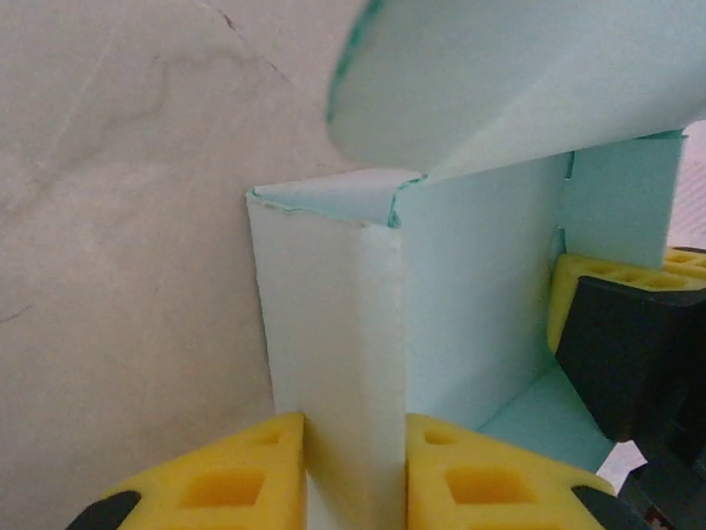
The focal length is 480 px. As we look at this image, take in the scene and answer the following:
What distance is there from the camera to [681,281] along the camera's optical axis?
15.4 centimetres

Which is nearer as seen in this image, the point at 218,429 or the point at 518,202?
the point at 218,429

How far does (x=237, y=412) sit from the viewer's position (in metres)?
0.100

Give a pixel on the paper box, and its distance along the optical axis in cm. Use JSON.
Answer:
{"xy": [333, 331], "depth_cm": 7.9}

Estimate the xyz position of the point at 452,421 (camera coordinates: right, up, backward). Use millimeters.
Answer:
(33, -52, -158)

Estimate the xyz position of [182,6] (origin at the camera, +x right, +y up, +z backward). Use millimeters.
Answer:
(-29, 43, -79)

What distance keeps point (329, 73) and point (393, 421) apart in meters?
0.073

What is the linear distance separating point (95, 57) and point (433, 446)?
0.260 feet

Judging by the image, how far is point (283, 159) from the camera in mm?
98

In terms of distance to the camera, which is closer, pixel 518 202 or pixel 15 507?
pixel 15 507

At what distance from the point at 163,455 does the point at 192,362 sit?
18 mm

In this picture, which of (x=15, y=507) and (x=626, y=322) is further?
(x=626, y=322)

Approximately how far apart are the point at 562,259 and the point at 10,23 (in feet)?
0.594

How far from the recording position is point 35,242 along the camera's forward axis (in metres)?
0.069

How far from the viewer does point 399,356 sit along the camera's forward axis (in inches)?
2.94

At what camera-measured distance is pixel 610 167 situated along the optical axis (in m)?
0.176

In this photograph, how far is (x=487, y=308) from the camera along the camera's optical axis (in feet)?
0.538

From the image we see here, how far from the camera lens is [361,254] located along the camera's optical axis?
0.227 ft
